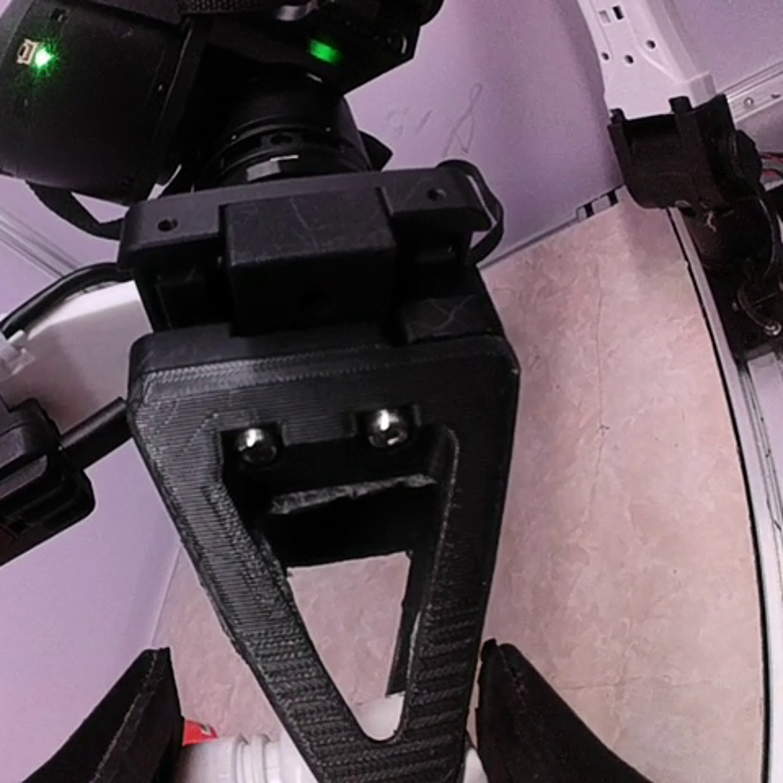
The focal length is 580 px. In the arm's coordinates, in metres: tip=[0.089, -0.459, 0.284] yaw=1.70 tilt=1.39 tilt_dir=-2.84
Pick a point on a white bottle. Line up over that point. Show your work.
White bottle: pixel (242, 759)
Where the gripper would land: (328, 677)
Error right in the image ≈ -0.010 m
Error up in the image ≈ -0.016 m
Image right, in the arm's axes = (cos(yaw), sin(yaw)) = (cos(1.70), sin(1.70)) = (-0.129, 0.992)
Image up, in the arm's axes = (-sin(yaw), cos(yaw)) = (-0.992, -0.129)
Move = error right × image right + error up × image up = -0.010 × (-0.129, 0.992) + (-0.016) × (-0.992, -0.129) = (0.017, -0.008) m
Target = tip + move = (0.089, -0.459) + (0.017, -0.008) = (0.106, -0.467) m
Length of the move = √(0.017² + (-0.008)²) = 0.019 m
Already lined up (within 0.02 m)? 0.019 < 0.02, so yes
